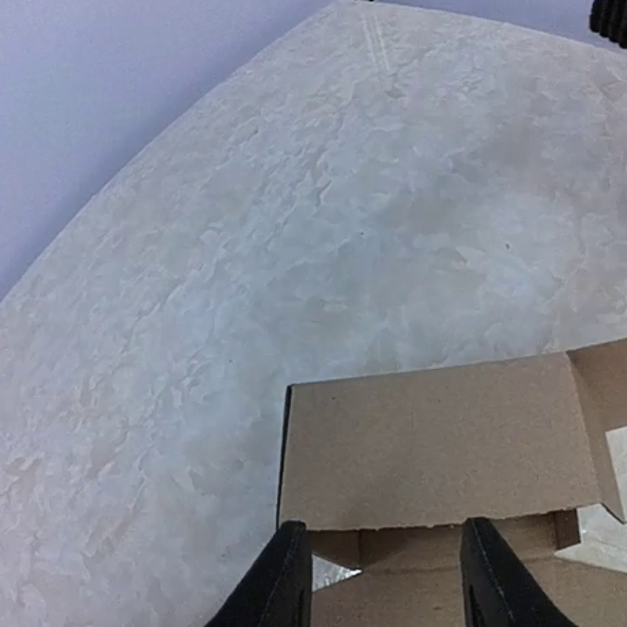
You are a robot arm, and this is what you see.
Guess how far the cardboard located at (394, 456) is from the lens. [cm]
about 15.5 cm
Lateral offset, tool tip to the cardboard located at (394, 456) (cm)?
0.4 cm to the right
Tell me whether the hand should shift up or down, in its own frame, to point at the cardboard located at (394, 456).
down
